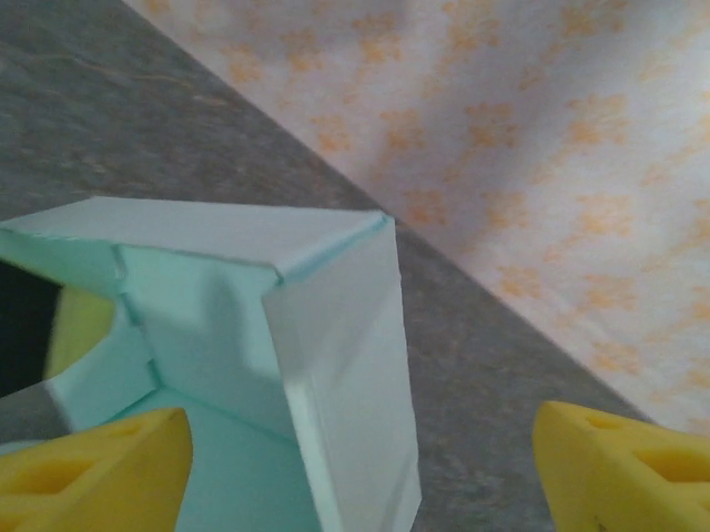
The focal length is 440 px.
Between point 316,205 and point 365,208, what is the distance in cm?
6.5

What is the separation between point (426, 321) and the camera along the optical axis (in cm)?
46.5

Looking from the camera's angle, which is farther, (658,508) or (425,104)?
(425,104)

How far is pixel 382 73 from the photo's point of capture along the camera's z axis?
1.480ft

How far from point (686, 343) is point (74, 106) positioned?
2.225ft

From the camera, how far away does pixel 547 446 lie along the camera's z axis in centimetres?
8.8

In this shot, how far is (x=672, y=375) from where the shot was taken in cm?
48.5

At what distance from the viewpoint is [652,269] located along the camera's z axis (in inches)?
16.97

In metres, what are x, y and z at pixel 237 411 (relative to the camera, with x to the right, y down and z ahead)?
(-0.057, 0.071, 0.204)

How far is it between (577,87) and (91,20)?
0.544m

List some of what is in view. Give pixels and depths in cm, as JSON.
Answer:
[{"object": "box", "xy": [333, 355], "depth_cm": 9.4}]

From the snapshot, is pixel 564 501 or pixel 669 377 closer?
pixel 564 501

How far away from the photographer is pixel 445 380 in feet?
1.417

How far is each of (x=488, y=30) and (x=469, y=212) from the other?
0.186 metres

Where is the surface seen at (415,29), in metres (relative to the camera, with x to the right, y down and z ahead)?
(0.053, -0.223, 0.411)

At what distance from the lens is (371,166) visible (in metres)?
0.522

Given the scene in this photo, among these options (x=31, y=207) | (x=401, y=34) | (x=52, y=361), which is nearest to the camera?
(x=52, y=361)

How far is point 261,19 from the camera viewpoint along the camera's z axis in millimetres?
482
